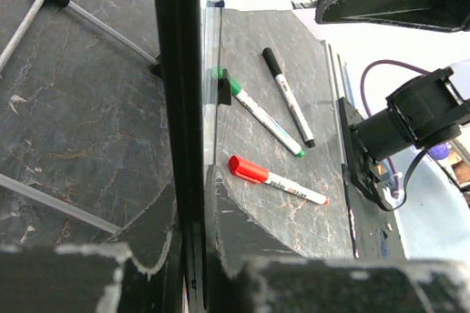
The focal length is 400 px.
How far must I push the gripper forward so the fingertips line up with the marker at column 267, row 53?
about 31.2 cm
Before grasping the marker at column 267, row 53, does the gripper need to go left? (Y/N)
N
